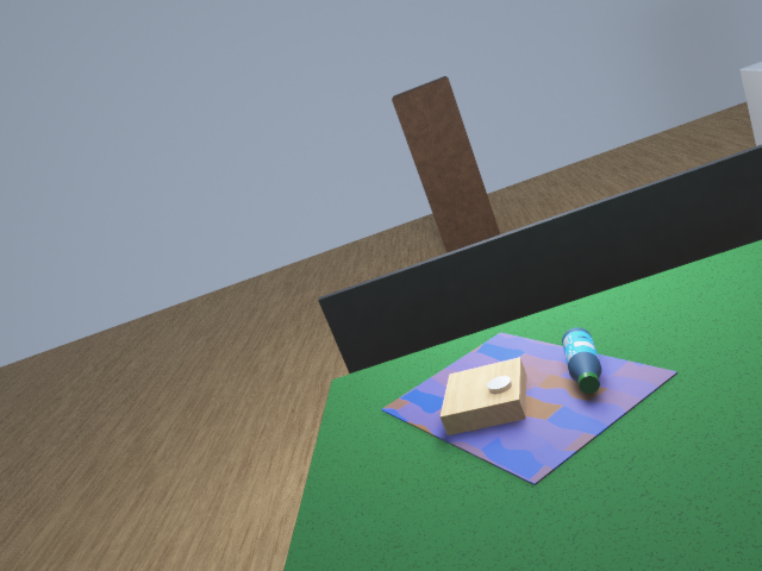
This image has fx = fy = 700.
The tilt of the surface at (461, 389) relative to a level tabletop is 0°.
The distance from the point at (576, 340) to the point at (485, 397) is 18 centimeters.
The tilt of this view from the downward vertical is 74°.
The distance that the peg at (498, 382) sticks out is 1 centimeter.
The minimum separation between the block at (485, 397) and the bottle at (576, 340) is 7 centimeters.
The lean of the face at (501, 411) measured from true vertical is 0°.
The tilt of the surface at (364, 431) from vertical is 90°.
